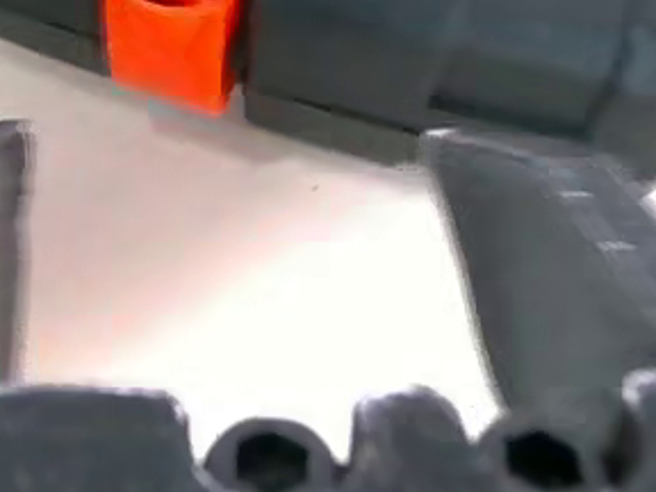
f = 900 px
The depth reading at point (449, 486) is 6 centimetres.
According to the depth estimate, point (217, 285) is 21 centimetres from the camera.
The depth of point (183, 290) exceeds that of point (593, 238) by 13 centimetres.
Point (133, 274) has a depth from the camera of 21 centimetres.
